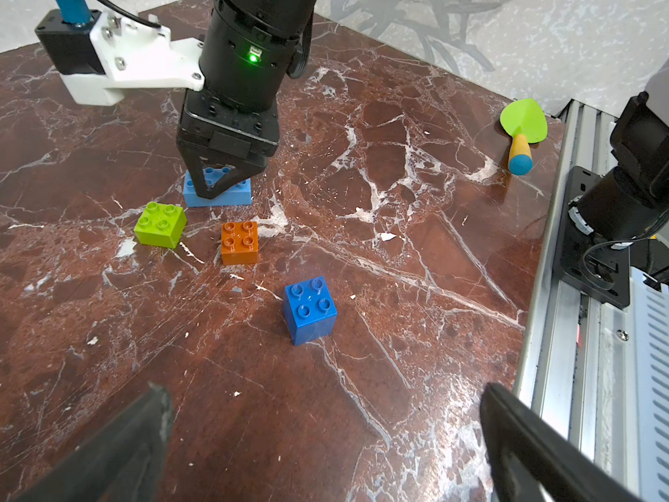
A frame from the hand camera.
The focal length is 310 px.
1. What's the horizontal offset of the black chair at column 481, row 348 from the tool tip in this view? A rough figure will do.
I don't see the black chair anywhere in the frame.
2. After going 0.31 m forward, am I still short of the orange brick at column 239, row 242? True or false?
False
